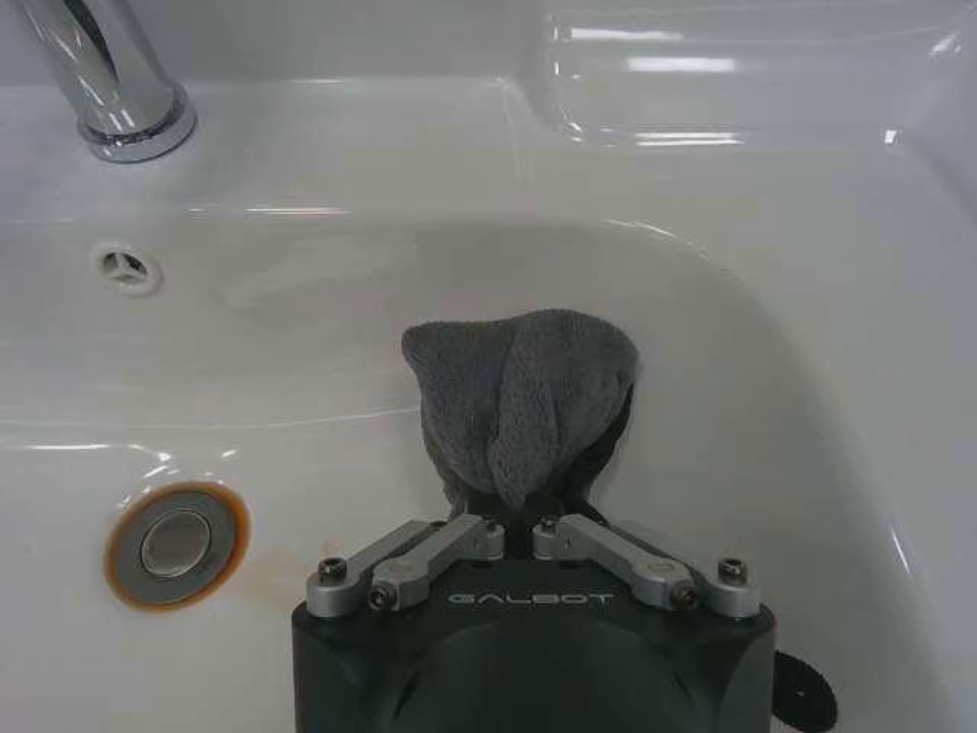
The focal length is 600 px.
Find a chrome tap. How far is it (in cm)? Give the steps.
Location: (133, 110)
Edges: (63, 90), (150, 45)
Size in pixels = √((150 − 63)² + (90 − 45)²) = 98 px
True size ≈ 4.1 cm
Depth = focal length × true size / size in pixels = 600 × 4.1 / 98 = 25.1 cm
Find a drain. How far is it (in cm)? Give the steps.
Location: (180, 541)
Edges: (109, 545), (245, 545)
Size in pixels = 245 − 109 = 136 px
True size ≈ 6.9 cm
Depth = focal length × true size / size in pixels = 600 × 6.9 / 136 = 30.4 cm
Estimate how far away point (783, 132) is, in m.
0.26
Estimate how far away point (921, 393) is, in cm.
18.7
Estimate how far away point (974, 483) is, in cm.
17.0
